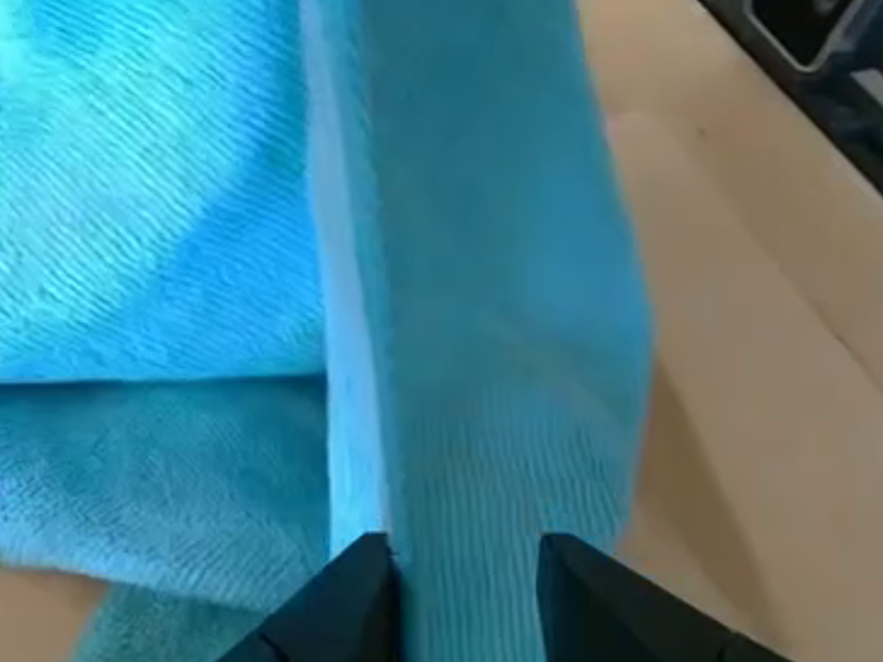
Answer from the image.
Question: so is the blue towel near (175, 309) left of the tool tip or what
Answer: Yes

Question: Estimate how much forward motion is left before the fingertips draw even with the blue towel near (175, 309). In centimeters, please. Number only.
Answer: 7.8

